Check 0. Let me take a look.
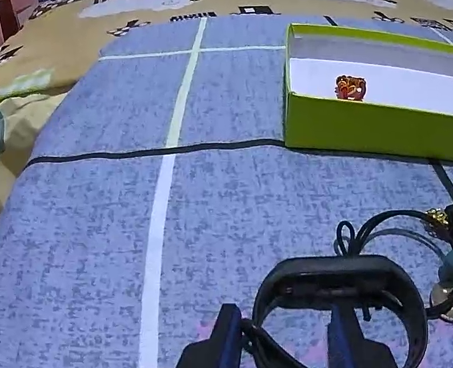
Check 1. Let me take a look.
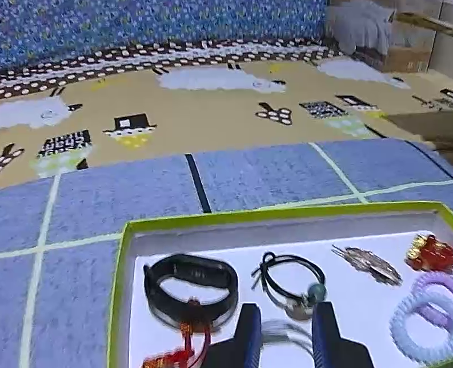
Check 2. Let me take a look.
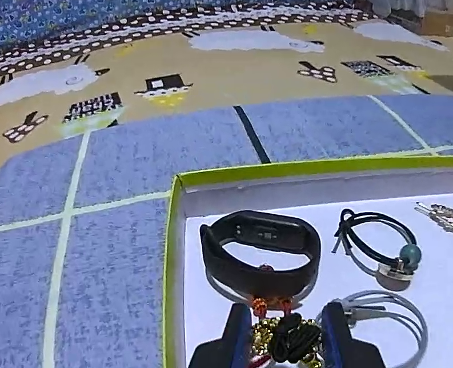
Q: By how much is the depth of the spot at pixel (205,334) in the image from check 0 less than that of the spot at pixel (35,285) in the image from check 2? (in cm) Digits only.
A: 7.0
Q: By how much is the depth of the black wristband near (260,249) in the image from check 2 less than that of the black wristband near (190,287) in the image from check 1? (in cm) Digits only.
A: 4.0
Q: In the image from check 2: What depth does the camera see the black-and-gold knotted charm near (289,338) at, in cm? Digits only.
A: 11.0
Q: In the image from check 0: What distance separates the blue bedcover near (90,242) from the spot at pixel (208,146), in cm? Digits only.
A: 8.7
